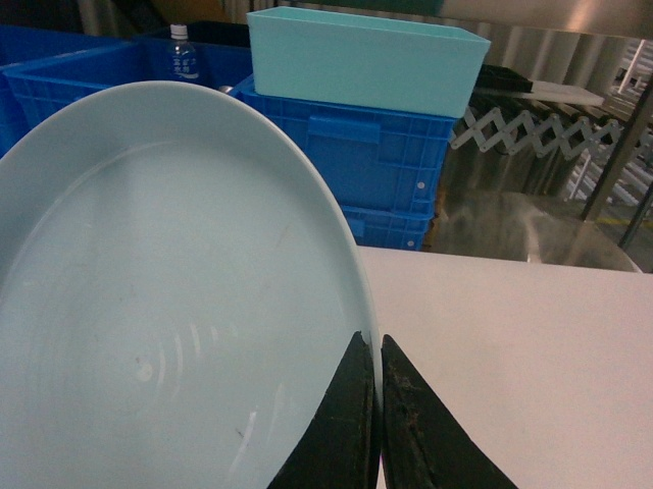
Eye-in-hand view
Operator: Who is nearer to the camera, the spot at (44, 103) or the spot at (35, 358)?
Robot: spot at (35, 358)
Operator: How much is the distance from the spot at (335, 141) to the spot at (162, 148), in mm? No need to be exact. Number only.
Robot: 500
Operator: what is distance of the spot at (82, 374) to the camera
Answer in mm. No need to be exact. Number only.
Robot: 140
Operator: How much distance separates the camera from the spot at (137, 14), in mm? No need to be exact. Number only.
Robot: 1325
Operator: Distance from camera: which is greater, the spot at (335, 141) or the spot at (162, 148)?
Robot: spot at (335, 141)
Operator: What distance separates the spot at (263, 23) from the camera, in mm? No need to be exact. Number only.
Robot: 531
